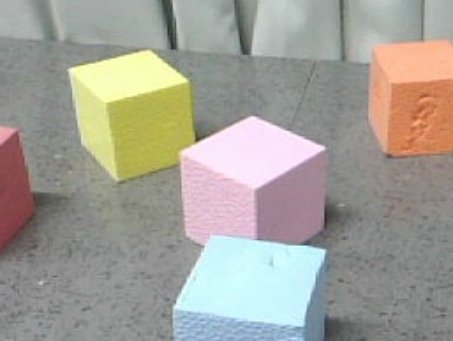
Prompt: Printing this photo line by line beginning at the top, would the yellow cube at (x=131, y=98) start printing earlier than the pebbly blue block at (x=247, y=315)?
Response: Yes.

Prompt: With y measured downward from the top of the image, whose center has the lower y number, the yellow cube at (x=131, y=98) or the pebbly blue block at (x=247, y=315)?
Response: The yellow cube.

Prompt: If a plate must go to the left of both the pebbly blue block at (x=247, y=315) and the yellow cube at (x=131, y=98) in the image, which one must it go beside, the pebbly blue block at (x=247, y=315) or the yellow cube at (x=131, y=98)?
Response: The yellow cube.

